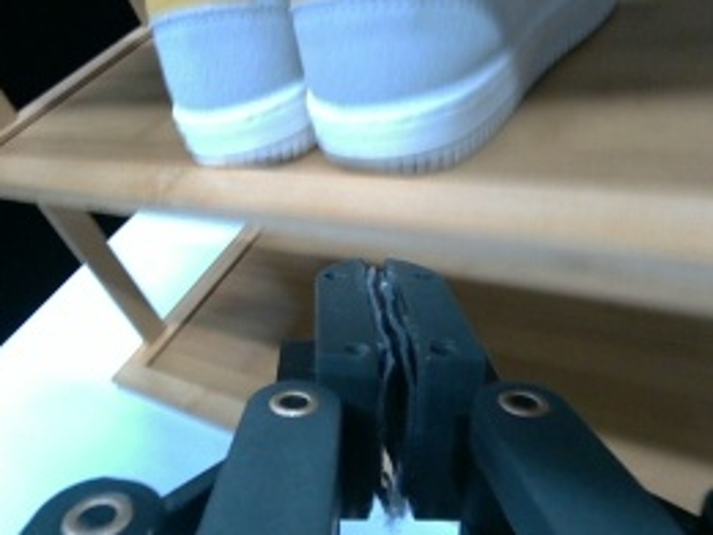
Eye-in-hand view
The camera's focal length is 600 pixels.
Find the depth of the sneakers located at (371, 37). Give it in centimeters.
15.7 centimeters
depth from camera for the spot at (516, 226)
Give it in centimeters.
14.6 centimeters
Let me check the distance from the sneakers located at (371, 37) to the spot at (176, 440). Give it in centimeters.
29.8 centimeters
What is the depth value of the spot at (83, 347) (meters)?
0.466 meters
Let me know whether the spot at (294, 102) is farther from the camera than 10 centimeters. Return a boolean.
true
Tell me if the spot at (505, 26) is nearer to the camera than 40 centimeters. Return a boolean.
true
